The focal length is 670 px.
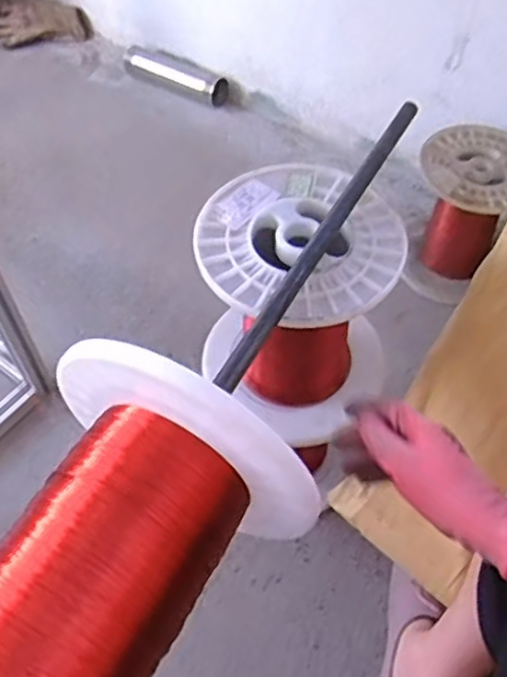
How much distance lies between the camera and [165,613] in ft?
1.364

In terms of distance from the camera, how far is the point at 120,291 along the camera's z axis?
3.746 ft

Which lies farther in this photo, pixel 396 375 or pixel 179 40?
pixel 179 40

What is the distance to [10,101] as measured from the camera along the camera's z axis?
4.715 feet

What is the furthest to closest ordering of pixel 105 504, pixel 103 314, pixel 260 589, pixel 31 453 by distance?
pixel 103 314
pixel 31 453
pixel 260 589
pixel 105 504

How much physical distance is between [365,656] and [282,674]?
0.335 ft

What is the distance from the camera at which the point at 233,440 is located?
1.419ft

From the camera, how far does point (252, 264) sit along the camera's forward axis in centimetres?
61.6

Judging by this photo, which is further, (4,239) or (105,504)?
(4,239)

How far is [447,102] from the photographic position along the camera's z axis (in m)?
1.132

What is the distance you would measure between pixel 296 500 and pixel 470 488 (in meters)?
0.121

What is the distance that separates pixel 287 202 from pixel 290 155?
2.367ft

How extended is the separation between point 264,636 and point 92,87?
1148 mm

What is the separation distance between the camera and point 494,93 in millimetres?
1090

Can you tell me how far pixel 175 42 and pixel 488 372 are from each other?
109.6cm

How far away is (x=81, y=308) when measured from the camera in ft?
3.694

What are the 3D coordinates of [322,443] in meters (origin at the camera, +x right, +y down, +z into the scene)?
(0.079, 0.119, 0.768)

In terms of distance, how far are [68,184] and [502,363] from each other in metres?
0.951

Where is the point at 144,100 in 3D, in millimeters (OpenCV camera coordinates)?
(-228, -501, 1397)

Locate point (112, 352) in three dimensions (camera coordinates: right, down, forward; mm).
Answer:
(-90, 8, 439)

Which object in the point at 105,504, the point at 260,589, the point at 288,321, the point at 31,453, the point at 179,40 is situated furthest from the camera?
the point at 179,40

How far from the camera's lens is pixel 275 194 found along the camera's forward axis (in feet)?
2.164

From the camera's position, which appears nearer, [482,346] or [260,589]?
[482,346]
